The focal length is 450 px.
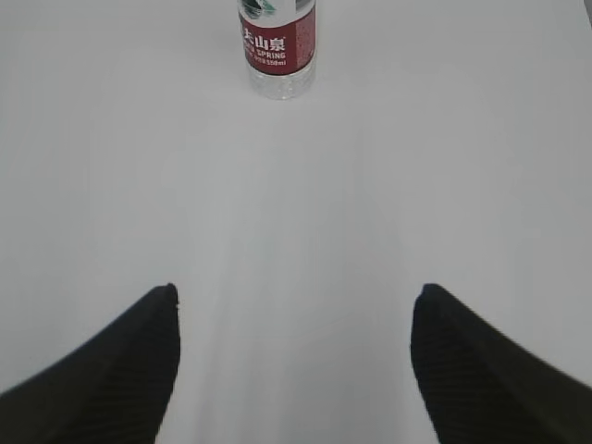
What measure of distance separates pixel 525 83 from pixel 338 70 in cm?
17.4

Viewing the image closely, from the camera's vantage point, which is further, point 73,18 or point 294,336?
point 73,18

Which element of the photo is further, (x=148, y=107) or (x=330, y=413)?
(x=148, y=107)

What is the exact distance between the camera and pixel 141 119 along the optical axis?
41.1 cm

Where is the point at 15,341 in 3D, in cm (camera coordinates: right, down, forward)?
(-19.9, 9.6, 32.1)

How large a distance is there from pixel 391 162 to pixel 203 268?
0.586 ft

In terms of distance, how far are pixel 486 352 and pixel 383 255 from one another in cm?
26.6

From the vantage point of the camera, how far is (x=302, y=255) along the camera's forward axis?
13.68 inches

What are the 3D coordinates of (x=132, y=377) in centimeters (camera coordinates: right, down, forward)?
(-3.1, 3.3, 8.7)

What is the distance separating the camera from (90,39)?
1.504 ft

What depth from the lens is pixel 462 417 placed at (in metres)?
0.089

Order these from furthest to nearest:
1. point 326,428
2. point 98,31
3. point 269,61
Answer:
point 98,31 → point 269,61 → point 326,428

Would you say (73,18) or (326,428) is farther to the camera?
(73,18)

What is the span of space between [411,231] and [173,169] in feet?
0.666

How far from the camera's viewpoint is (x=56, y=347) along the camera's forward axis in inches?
12.57

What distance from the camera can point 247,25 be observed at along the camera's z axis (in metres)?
0.353

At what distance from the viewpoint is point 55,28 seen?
46.6 cm

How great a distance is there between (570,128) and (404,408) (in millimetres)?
279

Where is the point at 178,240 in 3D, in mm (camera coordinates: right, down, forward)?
(-93, 28, 355)

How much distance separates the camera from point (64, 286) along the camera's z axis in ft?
1.114

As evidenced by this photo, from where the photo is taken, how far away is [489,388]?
7.9cm

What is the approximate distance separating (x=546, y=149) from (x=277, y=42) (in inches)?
9.57

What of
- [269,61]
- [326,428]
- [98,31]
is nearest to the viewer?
[326,428]
